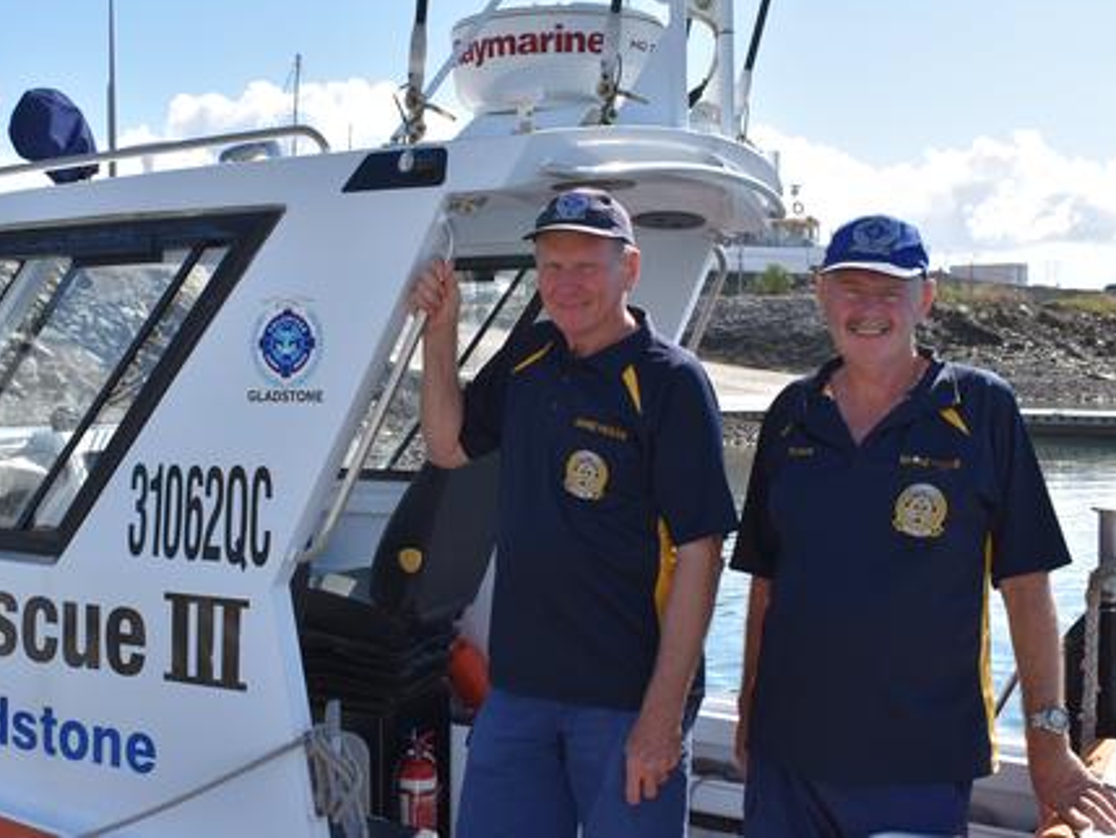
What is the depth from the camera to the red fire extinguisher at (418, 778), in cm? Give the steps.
Edges: (418, 732), (418, 837)
Actual size across the line of sight ≈ 24.7 cm
Apparent size = 837 − 732 = 105 px
Focal length ≈ 1340 px
Depth = focal length × actual size ÷ apparent size = 1340 × 24.7 ÷ 105 = 315.2 cm
